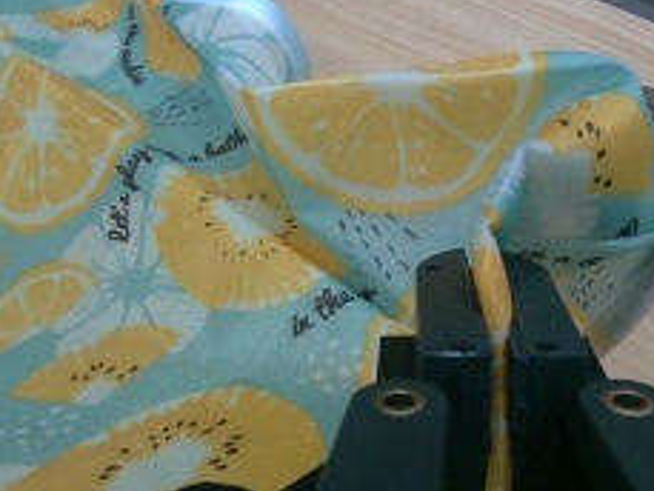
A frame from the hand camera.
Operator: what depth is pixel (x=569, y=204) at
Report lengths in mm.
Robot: 113 millimeters
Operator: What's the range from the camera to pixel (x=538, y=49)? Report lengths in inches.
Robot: 13.8 inches
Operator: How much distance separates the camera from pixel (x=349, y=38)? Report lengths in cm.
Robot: 36.6 centimeters
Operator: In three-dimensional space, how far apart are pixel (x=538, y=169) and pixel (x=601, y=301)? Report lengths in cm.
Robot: 4.2 centimeters
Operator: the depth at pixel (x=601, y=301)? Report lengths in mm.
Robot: 131 millimeters
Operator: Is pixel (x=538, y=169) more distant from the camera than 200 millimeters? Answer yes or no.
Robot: no
